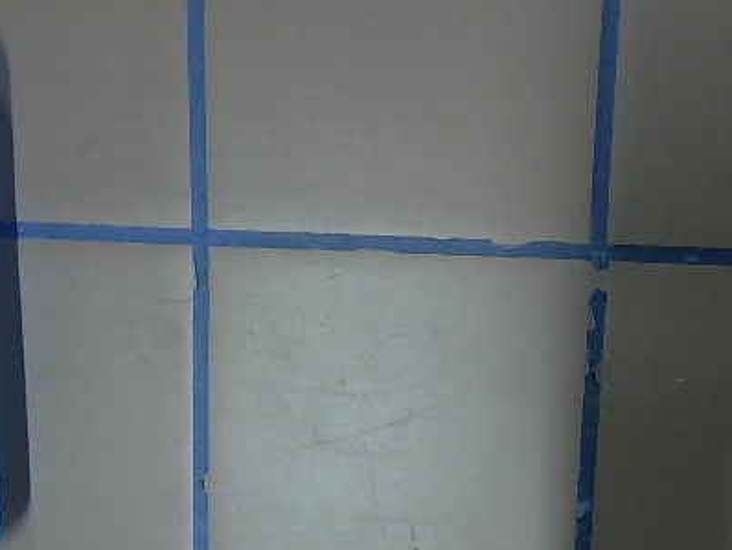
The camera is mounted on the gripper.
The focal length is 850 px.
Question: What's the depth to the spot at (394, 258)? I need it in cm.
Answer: It's about 51.0 centimeters away.

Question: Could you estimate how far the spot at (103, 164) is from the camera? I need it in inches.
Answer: I'd estimate 20.9 inches.

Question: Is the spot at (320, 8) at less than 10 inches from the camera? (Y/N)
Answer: N.

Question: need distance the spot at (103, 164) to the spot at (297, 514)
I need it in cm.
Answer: 24.3 centimeters or so.

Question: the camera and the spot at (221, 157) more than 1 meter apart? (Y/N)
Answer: N.

